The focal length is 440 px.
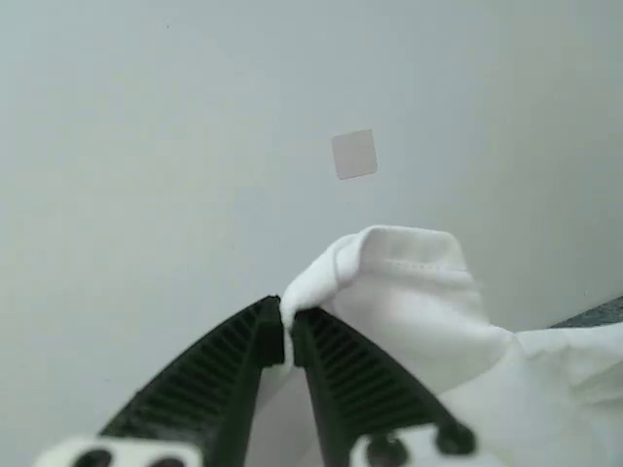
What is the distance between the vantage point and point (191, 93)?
18.41 inches

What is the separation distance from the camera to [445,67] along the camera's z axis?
55.2 cm

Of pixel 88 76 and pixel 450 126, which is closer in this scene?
pixel 88 76

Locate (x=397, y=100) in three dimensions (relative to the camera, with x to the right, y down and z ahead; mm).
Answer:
(108, -162, 536)

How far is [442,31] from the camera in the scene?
549 millimetres

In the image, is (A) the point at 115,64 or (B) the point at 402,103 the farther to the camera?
(B) the point at 402,103

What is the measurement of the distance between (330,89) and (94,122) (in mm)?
256

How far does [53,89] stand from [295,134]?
0.25 m

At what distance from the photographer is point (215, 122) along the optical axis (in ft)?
1.56

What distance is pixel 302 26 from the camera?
19.68 inches

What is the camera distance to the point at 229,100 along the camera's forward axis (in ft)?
1.57

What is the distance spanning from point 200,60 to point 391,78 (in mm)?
225

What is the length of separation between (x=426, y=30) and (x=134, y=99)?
35.4cm

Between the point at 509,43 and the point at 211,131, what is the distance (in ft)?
1.33

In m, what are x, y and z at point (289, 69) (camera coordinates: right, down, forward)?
(-0.022, -0.186, 0.498)

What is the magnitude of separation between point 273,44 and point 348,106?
0.11m

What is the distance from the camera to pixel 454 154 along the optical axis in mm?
561

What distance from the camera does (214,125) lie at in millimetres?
476

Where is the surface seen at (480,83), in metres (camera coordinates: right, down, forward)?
(0.220, -0.194, 0.567)

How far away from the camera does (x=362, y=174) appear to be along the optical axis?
53.1cm

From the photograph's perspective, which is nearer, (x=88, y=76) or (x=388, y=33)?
(x=88, y=76)
